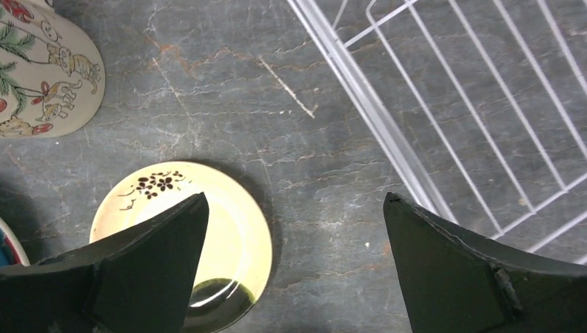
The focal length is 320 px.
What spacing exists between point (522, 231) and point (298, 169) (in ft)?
0.687

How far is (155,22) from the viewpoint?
26.5cm

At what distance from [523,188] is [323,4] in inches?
9.33

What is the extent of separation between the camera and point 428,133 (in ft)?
0.897

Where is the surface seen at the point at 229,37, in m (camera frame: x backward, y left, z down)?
(-0.266, 0.053, -0.107)

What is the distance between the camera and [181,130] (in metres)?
0.274

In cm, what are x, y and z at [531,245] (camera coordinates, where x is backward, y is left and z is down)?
(-28.3, -21.6, 7.1)

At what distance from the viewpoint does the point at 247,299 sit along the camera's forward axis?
27.2cm

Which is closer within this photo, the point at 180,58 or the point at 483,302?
the point at 483,302

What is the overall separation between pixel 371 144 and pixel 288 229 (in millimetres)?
104

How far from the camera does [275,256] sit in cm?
28.5

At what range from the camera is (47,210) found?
28.1 cm

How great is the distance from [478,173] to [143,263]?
27.8 centimetres

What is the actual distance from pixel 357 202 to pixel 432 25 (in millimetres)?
163

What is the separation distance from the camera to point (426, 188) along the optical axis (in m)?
0.278

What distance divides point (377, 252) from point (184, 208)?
20.9cm

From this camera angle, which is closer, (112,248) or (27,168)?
(112,248)

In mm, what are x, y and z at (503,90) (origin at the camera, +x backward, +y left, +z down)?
(-269, -181, -66)

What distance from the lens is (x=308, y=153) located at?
276 mm

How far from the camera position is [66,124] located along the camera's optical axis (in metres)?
0.251

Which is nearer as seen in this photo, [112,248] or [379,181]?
[112,248]
